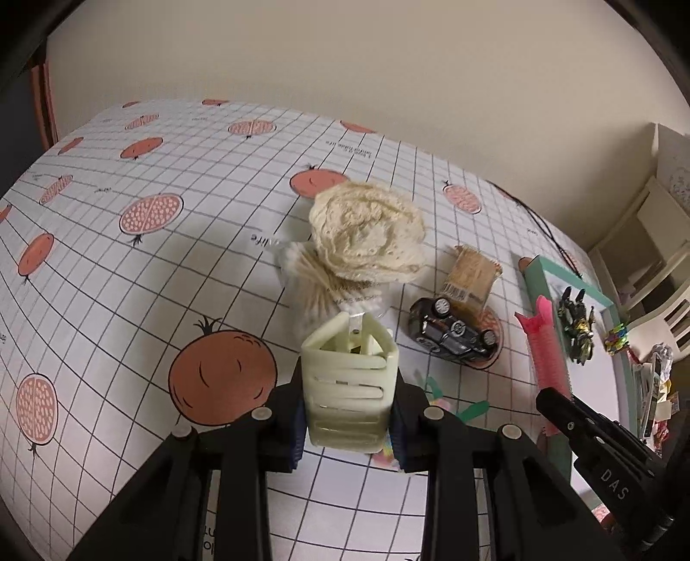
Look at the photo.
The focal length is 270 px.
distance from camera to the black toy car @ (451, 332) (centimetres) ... 16.5
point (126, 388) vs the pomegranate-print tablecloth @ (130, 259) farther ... pomegranate-print tablecloth @ (130, 259)
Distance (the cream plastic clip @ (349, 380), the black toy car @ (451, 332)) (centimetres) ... 10.7
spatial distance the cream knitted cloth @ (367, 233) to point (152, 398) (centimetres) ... 16.8
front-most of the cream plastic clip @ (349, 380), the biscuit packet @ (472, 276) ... cream plastic clip
